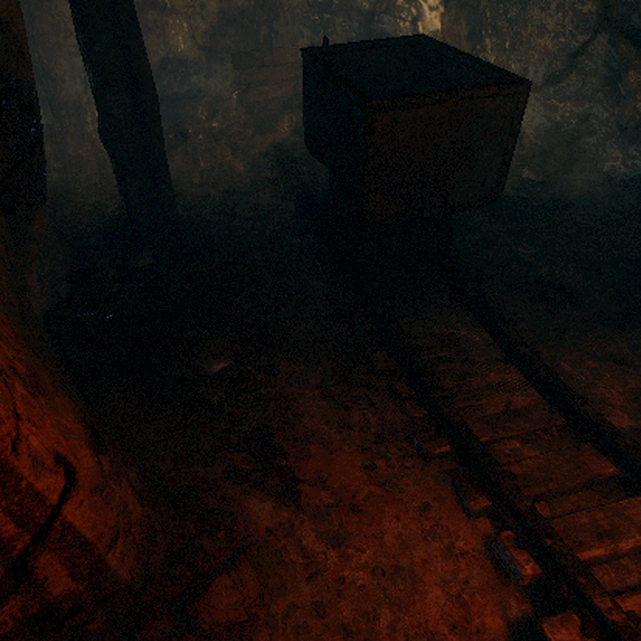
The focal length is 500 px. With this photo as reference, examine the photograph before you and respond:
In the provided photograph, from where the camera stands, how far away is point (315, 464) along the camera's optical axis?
2.71 metres

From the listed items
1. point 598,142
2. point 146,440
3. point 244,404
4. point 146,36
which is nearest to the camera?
point 146,440

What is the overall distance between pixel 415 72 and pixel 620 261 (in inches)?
91.7

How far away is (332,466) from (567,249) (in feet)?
10.1

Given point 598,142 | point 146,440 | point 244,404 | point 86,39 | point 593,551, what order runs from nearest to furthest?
point 593,551 → point 146,440 → point 244,404 → point 86,39 → point 598,142

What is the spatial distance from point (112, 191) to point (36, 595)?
17.6ft

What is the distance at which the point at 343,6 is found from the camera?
940 cm

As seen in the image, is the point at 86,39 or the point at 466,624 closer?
the point at 466,624

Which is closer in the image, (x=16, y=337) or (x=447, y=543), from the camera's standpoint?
(x=16, y=337)

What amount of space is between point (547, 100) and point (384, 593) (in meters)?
6.17

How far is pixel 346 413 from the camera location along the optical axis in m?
3.08

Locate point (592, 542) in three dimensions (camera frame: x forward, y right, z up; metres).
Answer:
(2.25, 1.21, -1.01)

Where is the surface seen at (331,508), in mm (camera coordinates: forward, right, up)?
(2495, 50, -978)

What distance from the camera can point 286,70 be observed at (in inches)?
291

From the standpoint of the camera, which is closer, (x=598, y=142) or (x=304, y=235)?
(x=304, y=235)

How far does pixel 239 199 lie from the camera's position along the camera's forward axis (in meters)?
5.74

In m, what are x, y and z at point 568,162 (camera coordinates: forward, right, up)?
(6.21, 2.84, 1.79)

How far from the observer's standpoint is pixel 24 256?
12.0 feet

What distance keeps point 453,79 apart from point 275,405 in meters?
2.70

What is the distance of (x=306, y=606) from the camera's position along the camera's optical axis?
6.81 ft

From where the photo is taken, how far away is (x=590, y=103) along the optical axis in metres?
6.03

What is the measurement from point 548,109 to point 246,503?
6.06 m

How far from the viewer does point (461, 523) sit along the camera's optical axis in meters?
2.46
